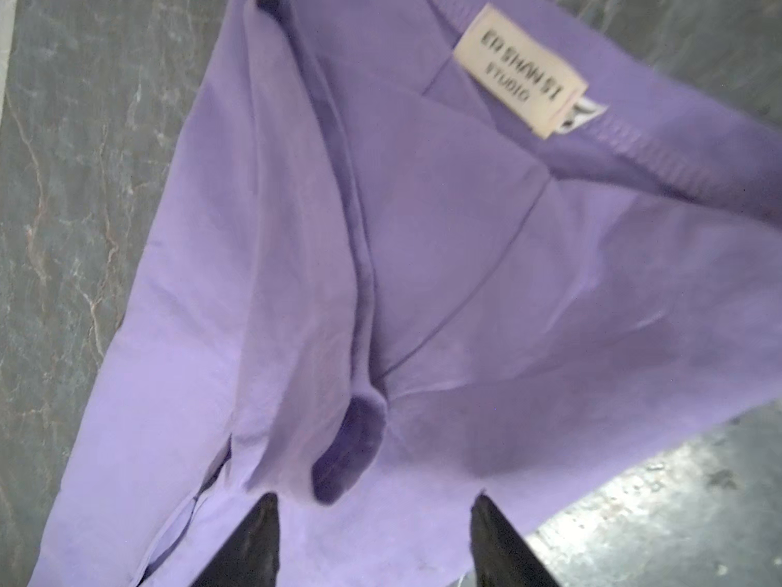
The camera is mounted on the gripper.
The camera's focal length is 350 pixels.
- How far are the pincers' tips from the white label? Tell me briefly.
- From the end effector fingertips to the white label it is 5.0 inches.
